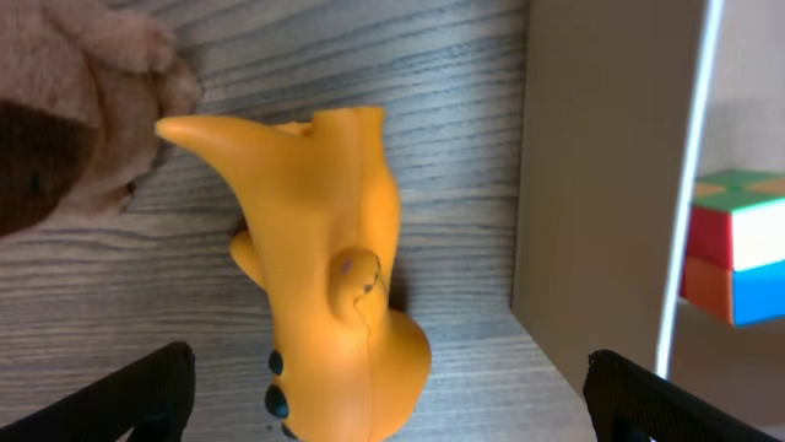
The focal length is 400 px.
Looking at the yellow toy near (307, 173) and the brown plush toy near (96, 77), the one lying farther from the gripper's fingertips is the brown plush toy.
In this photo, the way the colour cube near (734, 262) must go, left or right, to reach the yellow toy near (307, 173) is left.
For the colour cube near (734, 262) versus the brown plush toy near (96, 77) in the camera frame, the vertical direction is down.
